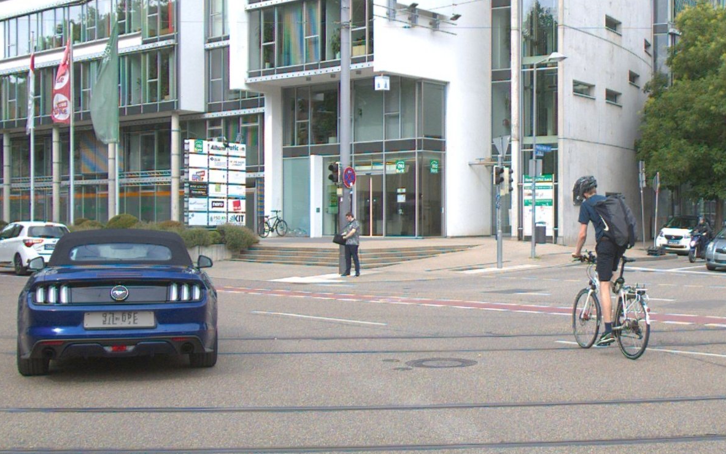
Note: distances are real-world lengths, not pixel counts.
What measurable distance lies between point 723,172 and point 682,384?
3447 cm

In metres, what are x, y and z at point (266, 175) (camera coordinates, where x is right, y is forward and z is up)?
(-4.51, 46.94, 2.30)

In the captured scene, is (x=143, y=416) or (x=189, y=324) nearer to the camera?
(x=143, y=416)

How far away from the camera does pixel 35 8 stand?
193ft

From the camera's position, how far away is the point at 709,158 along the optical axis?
4102 centimetres

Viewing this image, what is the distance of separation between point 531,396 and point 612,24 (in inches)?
1505

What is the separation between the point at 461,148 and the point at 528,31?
558 cm

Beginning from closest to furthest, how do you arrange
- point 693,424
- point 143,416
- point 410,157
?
point 693,424, point 143,416, point 410,157

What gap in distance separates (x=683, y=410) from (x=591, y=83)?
35083mm

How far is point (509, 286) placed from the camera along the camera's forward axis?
2440cm

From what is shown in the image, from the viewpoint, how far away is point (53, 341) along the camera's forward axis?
889cm

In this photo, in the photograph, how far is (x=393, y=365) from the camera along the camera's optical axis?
10394 millimetres

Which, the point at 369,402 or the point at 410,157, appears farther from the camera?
the point at 410,157

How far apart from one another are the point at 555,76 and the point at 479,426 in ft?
122

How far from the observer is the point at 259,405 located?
27.0 feet

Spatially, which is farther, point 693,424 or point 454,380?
point 454,380

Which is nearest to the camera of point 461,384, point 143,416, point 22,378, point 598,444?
point 598,444

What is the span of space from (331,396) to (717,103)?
3417cm

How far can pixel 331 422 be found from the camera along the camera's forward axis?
743 centimetres

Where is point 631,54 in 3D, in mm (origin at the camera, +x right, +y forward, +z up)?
(12648, 45716, 7771)

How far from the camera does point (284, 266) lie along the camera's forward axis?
33267 millimetres

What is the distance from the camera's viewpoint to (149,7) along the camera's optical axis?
168 ft

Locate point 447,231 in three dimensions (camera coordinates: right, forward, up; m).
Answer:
(3.61, 42.37, -0.20)
